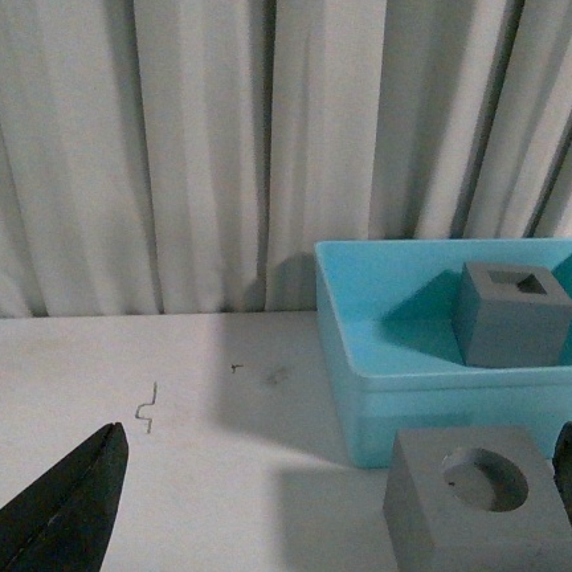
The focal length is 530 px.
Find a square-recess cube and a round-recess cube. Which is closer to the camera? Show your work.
Square-recess cube: pixel (513, 313), depth ≈ 50.0 cm
Round-recess cube: pixel (479, 539), depth ≈ 28.3 cm
Comparison: 28.3 < 50.0
Answer: round-recess cube
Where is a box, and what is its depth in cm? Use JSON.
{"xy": [387, 388], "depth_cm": 37.5}
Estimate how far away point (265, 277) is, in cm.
61.5
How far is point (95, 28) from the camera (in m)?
0.459
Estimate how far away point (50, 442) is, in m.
0.455
